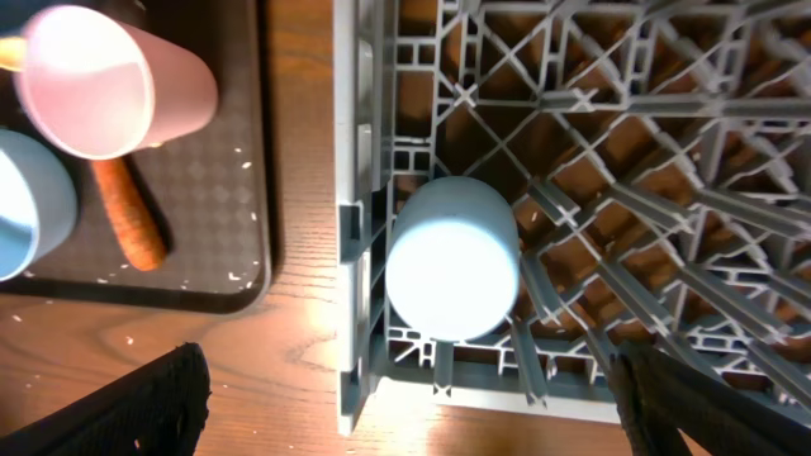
Query: What is the lateral distance, with direction, from the gripper tips to the pink cup @ (117, 90)?
Result: left: 7.1 inches
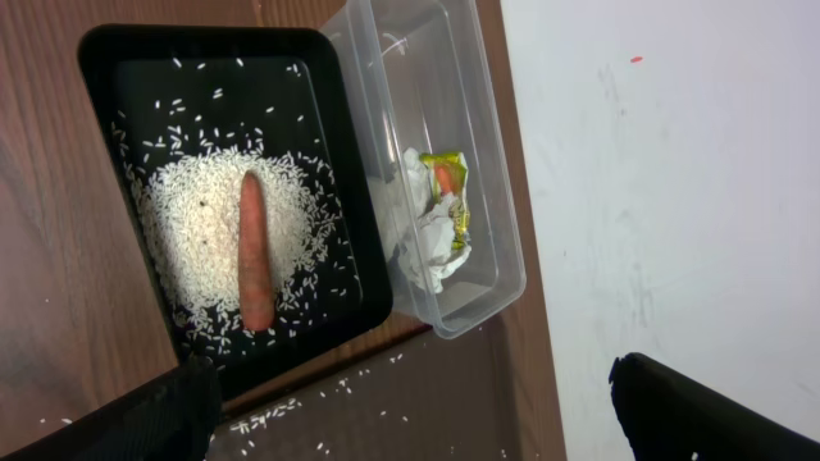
Query: What is the lateral distance, with direction, from the gripper tips to the black tray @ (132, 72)?
Result: left: 8.1 inches
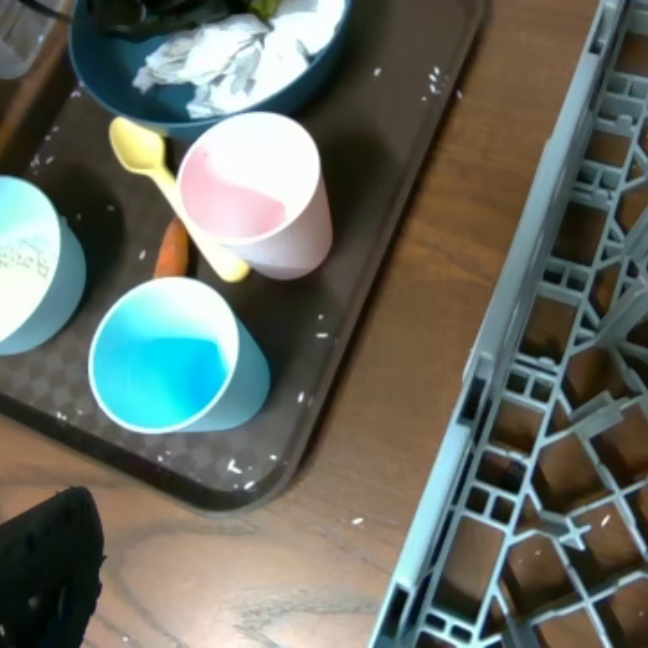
Query: What is the lateral distance, with direction, from the gripper tips to the pink cup?
Result: left: 2.8 inches
